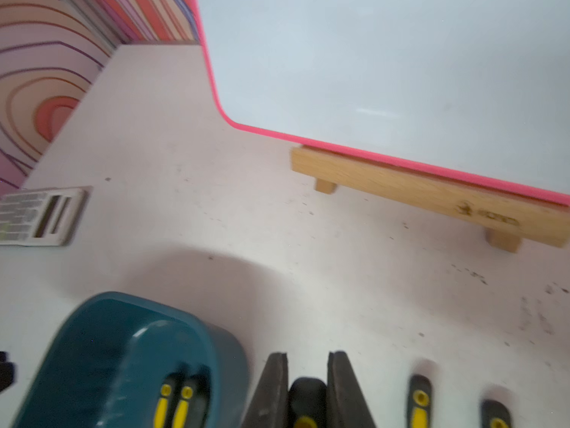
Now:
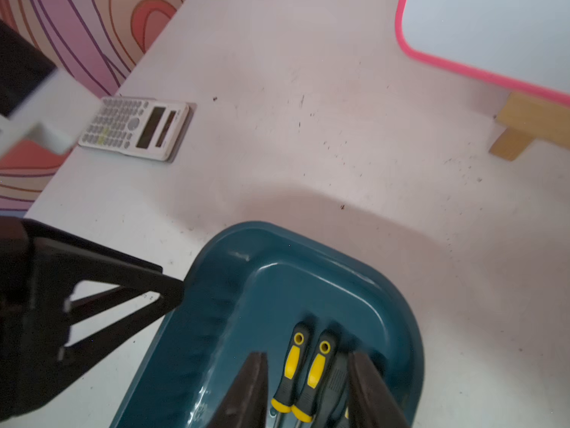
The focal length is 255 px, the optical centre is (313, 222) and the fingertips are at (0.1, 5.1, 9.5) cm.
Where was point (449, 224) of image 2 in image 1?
[290, 255]
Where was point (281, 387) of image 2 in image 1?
out of view
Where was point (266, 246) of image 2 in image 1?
[135, 309]
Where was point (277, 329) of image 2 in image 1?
[153, 385]
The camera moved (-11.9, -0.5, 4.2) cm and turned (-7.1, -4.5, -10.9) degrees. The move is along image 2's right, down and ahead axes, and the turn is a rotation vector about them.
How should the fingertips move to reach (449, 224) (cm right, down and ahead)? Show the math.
In image 1: (290, 255)
Lens distortion: small
Without the rotation = (290, 255) rotated by (7.1, 4.5, 10.9) degrees = (307, 220)
Shift in x = 307 - 449 = -142 px
Pixels from centre = 307 - 313 = -6 px
Depth = (focal length * move right - pixels from centre * move ahead) / shift = (255 * (-11.9) - (-6) * 4.2) / (-142) = (-3034.5 - (-25.2)) / (-142) = -3009.3 / (-142) = 21.2 cm
Right of the camera = (x - centre x) * depth / focal length = (449 - 313) * 21.2 / 255 = 11.3 cm
Down from the camera = (y - centre y) * depth / focal length = (224 - 222) * 21.2 / 255 = 0.2 cm
From the fingertips = (right, down, depth) - fingertips = (11.3, 0.2, 21.2) - (0.1, 5.1, 9.5) = (11.2, -4.9, 11.7) cm
Between the fingers? no
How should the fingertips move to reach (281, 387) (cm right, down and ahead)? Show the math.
In image 1: out of view, so can't triangulate
Estimated depth ~ 19.8 cm
Right of the camera ~ -2.5 cm
Down from the camera ~ 12.0 cm
From the fingertips = (right, down, depth) - fingertips = (-2.5, 12.0, 19.8) - (0.1, 5.1, 9.5) = (-2.6, 6.9, 10.3) cm
Between the fingers? no
